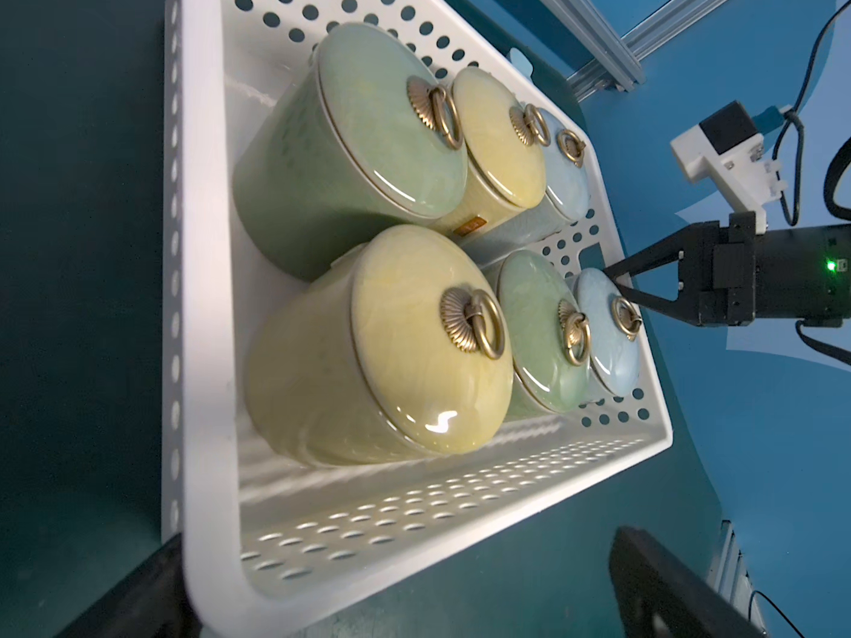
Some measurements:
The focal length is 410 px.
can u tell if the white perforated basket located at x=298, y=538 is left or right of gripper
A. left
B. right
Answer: A
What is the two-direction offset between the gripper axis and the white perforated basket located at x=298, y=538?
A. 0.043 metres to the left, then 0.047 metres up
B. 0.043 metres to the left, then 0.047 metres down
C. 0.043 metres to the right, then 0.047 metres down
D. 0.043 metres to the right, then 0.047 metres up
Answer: B
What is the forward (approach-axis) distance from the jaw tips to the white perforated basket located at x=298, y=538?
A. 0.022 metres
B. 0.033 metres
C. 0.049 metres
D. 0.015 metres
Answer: B
